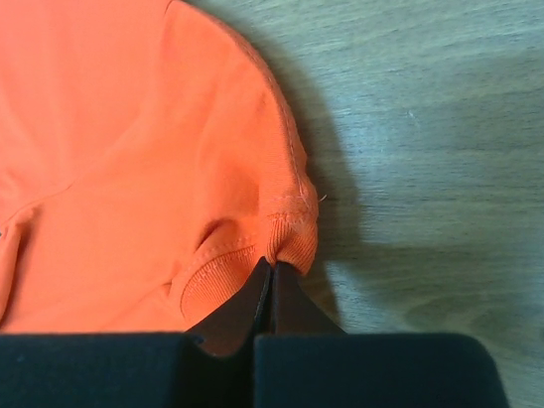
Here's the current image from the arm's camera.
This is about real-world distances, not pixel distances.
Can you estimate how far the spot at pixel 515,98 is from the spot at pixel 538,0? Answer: 0.028 metres.
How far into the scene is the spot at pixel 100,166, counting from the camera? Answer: 0.224 metres.
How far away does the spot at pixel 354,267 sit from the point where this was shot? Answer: 0.156 metres.
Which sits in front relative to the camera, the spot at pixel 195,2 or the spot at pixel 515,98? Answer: The spot at pixel 515,98.
